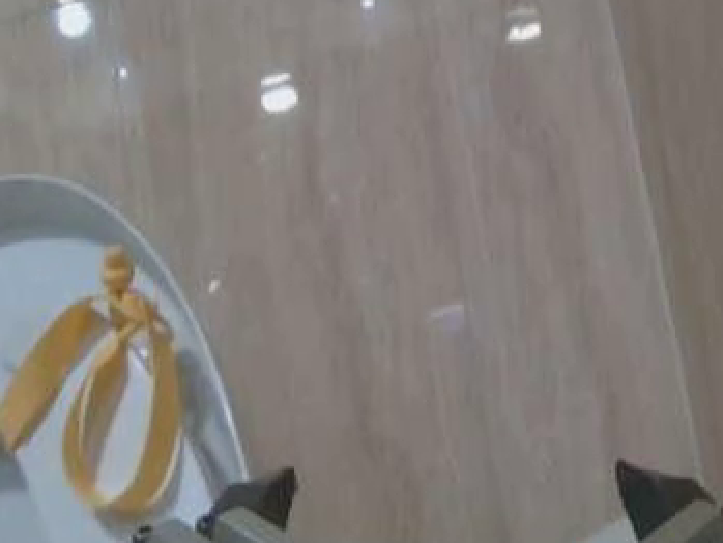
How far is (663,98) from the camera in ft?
1.65

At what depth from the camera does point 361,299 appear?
611 mm

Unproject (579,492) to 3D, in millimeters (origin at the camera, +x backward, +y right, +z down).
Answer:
(-565, 188, 143)

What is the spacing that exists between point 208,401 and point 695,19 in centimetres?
35.4

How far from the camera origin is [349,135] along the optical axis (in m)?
0.62

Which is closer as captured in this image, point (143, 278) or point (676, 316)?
point (143, 278)

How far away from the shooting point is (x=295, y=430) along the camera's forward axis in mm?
609

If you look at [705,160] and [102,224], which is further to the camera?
[705,160]

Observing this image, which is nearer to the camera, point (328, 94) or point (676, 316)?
point (676, 316)

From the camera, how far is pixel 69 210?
395 millimetres

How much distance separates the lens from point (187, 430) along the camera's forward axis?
314mm

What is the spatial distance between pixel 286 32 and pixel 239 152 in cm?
9.5

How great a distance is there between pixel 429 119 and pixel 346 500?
266 mm

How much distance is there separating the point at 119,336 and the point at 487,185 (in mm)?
361

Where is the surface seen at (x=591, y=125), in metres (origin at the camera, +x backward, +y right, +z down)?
(-0.592, 0.207, -0.099)

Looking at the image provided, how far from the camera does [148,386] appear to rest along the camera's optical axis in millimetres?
325

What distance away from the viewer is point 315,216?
62.4 cm
